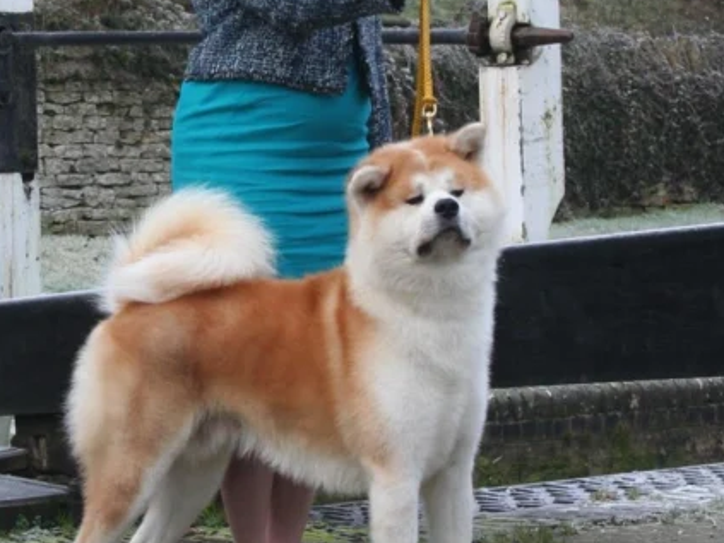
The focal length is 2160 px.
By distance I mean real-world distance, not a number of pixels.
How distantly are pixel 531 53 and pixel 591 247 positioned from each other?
0.97 meters

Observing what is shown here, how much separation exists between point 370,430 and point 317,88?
0.99m

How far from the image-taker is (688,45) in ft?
88.5

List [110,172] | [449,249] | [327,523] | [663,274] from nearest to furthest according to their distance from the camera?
[449,249] → [663,274] → [327,523] → [110,172]

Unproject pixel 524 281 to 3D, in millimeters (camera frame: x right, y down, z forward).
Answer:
(486, 31, 6533)

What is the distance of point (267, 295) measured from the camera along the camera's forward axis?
5.12 meters

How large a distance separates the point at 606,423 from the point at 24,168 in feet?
13.8

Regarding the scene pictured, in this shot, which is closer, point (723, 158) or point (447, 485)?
point (447, 485)

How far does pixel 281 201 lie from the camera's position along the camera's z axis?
549 centimetres

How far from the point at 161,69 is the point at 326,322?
60.2ft

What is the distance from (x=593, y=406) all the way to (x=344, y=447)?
628 centimetres

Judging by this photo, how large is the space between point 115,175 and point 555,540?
1672 centimetres

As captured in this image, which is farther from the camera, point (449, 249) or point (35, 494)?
point (35, 494)

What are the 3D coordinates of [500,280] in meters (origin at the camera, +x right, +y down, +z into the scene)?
(0.41, 0.03, 6.47)

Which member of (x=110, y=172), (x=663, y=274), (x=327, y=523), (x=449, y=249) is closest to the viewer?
(x=449, y=249)

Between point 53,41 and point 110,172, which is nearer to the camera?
point 53,41

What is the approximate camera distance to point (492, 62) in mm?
7200

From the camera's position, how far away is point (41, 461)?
7.91 meters

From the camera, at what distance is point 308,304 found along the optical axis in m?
5.09

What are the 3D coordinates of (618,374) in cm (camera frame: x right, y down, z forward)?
(75, 30, 640)

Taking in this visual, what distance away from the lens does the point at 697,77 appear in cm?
2659

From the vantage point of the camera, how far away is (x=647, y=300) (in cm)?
628

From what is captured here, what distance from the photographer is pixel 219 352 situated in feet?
16.6
